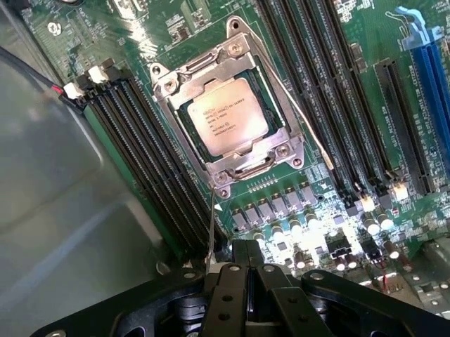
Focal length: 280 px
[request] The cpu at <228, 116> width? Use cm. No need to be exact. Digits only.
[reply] 4
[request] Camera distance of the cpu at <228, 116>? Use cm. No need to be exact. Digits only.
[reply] 18
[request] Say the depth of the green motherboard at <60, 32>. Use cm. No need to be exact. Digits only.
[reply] 18
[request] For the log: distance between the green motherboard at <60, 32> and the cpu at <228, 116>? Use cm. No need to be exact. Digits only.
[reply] 12
